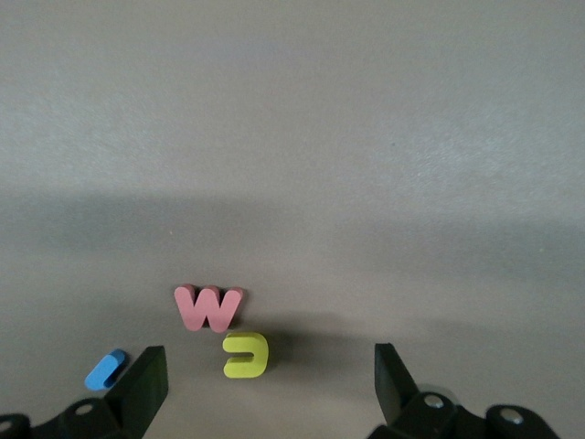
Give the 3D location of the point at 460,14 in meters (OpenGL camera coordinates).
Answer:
(0.086, 0.108, -0.183)

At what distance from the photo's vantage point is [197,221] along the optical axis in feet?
0.64

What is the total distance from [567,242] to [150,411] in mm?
220

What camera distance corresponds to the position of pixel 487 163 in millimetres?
189

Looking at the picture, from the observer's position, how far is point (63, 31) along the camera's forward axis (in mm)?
188

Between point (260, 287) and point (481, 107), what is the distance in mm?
153

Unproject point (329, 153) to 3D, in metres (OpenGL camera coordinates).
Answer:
(0.019, 0.036, -0.190)

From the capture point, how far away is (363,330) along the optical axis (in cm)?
19.8

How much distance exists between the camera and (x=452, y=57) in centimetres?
18.5

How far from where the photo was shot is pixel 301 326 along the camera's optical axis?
0.20 meters

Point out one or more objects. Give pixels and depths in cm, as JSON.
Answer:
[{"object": "blue letter", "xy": [104, 369], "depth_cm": 19.4}]

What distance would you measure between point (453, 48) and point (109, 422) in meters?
0.22

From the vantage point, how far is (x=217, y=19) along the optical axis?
18.6 centimetres

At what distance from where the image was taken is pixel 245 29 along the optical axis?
0.610 ft

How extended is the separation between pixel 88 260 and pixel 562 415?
0.928ft
